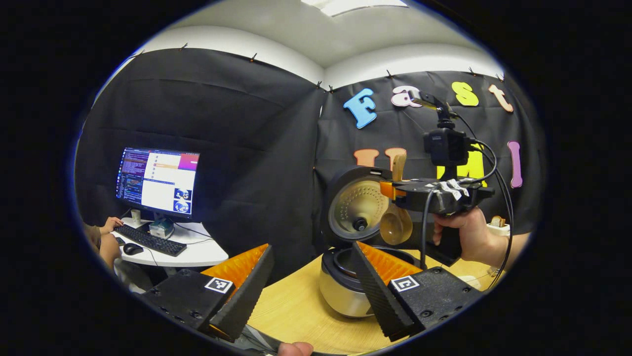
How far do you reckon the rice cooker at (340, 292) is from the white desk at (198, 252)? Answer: 0.473 m
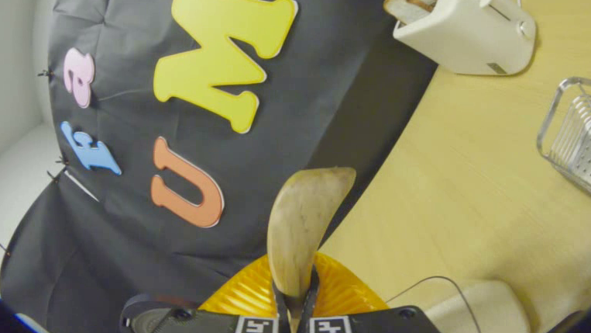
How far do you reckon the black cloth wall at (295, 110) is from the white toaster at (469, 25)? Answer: 0.414 m
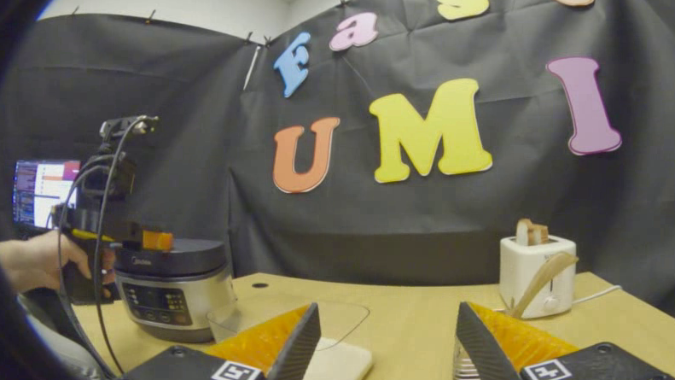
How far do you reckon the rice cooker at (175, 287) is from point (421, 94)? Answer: 0.840 m
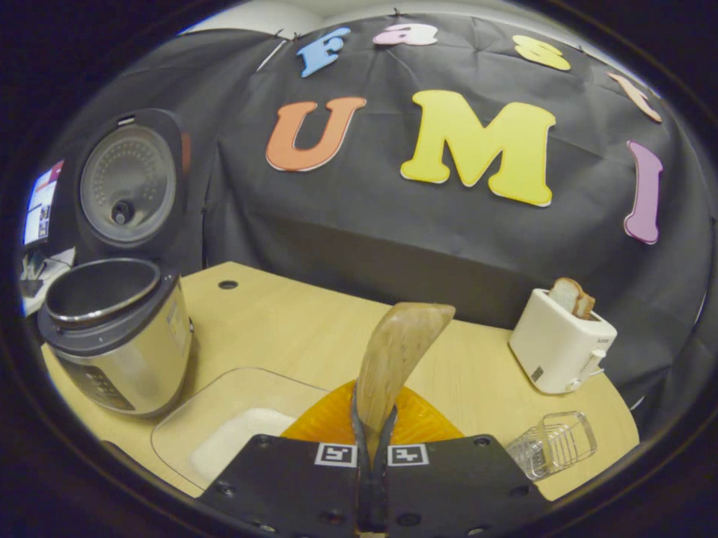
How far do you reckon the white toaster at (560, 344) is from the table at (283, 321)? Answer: 0.523 m
